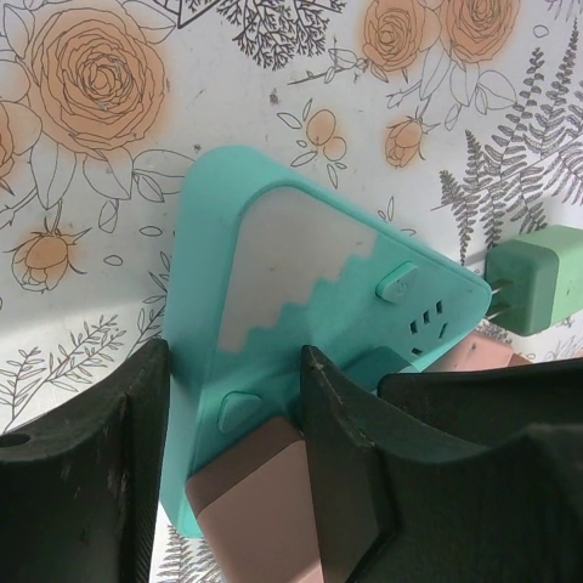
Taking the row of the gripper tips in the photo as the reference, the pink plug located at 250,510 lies below it.
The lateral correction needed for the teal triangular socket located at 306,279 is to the right.
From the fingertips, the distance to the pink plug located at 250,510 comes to 5 centimetres.
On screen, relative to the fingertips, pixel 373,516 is lower.
